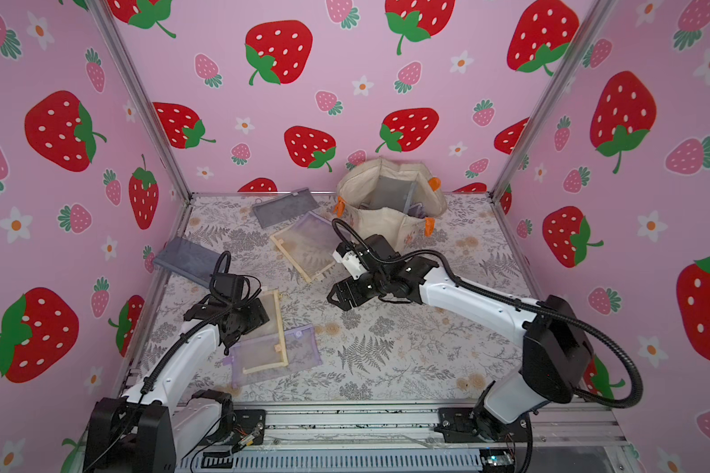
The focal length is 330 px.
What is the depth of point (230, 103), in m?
0.992
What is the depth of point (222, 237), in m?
1.117
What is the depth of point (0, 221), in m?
0.555
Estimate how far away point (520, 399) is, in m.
0.556
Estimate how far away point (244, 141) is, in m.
1.097
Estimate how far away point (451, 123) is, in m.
1.059
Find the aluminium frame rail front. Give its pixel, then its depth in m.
(282, 419), 0.779 m
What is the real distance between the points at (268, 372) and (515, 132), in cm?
106.3
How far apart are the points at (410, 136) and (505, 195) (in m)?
0.464
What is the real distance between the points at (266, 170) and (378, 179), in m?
0.410
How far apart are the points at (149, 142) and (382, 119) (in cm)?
75.1
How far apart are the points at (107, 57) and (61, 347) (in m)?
0.707
